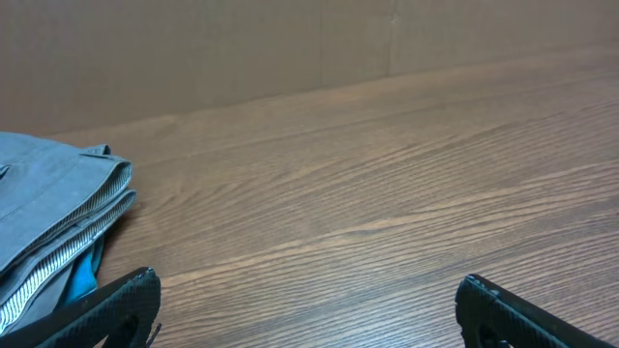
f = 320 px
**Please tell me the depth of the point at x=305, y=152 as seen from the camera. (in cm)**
Roughly 44.8 cm from the viewpoint.

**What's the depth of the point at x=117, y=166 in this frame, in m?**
I'd say 0.309 m.

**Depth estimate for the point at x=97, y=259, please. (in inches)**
I'd estimate 11.7 in.

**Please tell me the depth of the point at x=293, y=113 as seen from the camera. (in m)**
About 0.548 m.

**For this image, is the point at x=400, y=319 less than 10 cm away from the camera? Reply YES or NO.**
NO

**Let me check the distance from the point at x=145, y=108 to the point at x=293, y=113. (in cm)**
~26.8 cm

